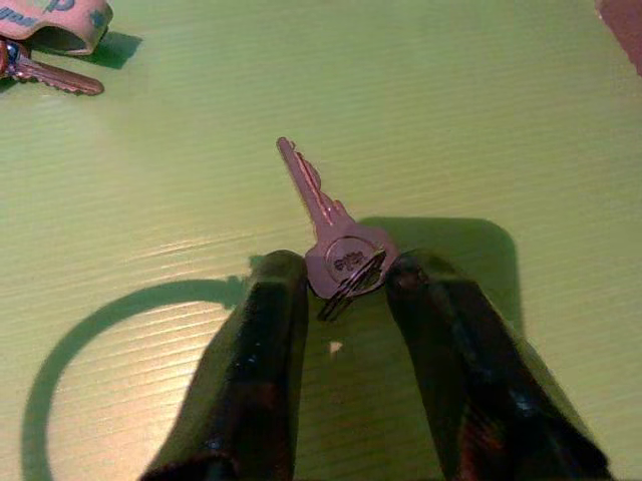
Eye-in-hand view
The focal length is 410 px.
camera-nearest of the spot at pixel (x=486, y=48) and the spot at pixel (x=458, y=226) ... spot at pixel (x=458, y=226)
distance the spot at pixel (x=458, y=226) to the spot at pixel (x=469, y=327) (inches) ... 2.3
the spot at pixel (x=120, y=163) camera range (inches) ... 4.9
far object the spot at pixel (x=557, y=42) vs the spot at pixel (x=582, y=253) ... spot at pixel (x=557, y=42)
